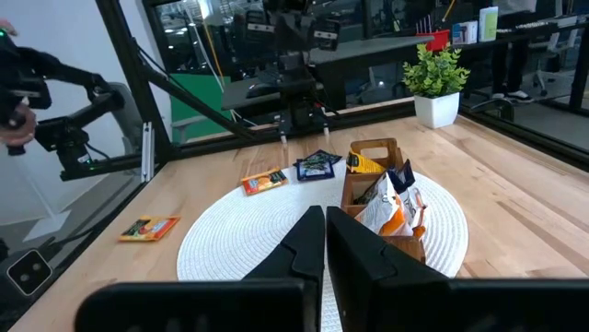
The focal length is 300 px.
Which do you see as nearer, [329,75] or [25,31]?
[329,75]

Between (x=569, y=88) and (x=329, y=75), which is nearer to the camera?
(x=329, y=75)

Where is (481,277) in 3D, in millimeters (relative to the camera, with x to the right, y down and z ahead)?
(169, 102, 276)

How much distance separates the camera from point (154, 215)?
51.2 cm

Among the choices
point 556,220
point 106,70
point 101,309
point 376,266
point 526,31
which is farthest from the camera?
point 106,70

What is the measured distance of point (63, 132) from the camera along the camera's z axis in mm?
692

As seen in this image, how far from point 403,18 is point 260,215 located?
9.147 ft

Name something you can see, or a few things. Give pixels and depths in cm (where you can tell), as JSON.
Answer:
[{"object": "wooden box", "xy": [403, 244]}, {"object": "woven round mat", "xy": [230, 242], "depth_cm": 39.9}]

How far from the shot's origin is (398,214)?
0.900 feet

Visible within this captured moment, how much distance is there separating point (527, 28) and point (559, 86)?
1.442m

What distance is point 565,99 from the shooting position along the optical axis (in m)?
2.958

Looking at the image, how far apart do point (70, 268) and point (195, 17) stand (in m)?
3.720

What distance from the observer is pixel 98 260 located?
0.417 meters

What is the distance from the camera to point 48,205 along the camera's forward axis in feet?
7.941

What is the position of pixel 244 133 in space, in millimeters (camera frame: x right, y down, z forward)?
(-144, -89, 770)

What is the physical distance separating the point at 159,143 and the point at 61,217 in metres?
2.518

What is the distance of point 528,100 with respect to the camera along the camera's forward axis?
3.088 metres

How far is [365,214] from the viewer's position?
0.298 metres
